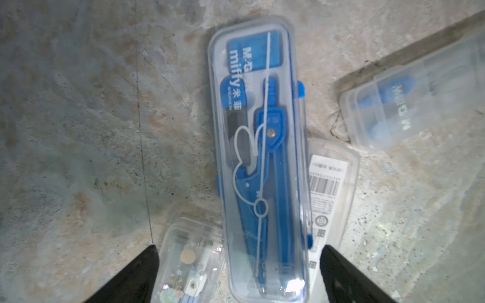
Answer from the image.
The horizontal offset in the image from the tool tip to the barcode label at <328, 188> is 0.057 metres right.
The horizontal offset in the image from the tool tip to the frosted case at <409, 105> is 0.106 metres right.
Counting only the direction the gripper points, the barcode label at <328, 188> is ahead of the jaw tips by 0.026 metres.
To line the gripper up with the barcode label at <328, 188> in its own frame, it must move 0.020 metres up.
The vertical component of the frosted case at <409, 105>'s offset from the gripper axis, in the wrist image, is 0.066 metres up.
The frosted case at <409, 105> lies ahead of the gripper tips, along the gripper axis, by 0.045 metres.
